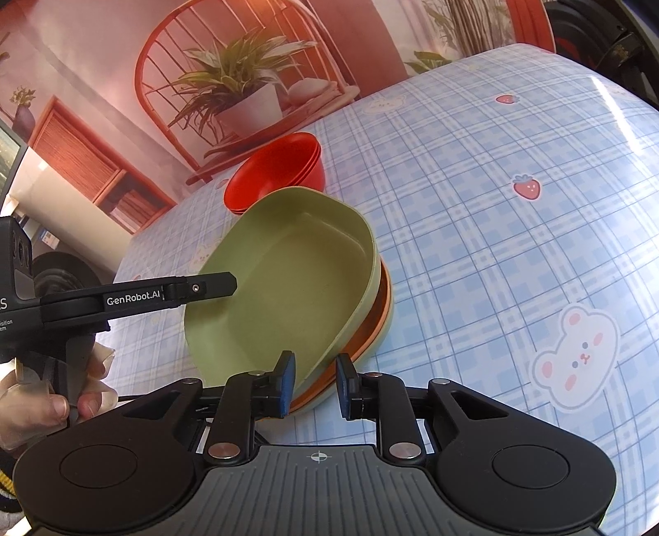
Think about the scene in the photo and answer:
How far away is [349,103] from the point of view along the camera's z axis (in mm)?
581

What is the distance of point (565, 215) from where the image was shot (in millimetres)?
175

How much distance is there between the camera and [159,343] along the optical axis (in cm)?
35.0

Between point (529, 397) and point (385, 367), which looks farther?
point (385, 367)

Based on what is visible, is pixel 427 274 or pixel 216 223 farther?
pixel 216 223

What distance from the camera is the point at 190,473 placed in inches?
1.86

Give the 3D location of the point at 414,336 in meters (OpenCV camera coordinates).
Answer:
(0.067, 0.033, 0.200)

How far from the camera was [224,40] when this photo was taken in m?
0.428

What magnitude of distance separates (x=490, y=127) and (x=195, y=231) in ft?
1.405

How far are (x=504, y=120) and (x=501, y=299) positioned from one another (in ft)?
0.722

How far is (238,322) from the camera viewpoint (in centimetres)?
21.6

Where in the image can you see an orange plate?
(382, 295)

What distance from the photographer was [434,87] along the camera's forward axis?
1.139 feet

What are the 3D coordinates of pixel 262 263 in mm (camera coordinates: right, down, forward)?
(-39, -18, 225)

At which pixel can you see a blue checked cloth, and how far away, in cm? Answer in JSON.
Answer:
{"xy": [514, 256], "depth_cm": 18.7}

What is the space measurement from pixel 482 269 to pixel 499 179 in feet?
0.313

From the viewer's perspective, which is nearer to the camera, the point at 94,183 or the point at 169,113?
the point at 169,113

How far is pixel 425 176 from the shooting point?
0.268 meters

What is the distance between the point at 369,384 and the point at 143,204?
2.782ft
